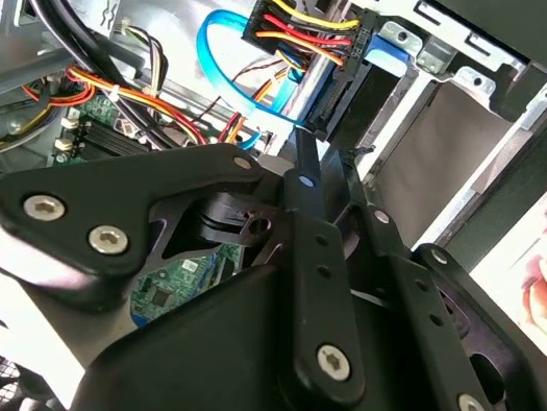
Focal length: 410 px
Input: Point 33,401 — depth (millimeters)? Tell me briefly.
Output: 333 mm or so.
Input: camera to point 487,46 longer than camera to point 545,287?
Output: No
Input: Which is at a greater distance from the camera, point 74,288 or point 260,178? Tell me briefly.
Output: It would be point 260,178.
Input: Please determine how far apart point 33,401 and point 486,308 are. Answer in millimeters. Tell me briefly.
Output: 356 mm or so.
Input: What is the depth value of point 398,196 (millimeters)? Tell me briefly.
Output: It's roughly 287 mm from the lens.
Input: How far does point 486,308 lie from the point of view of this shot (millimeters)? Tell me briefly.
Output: The depth is 103 mm.
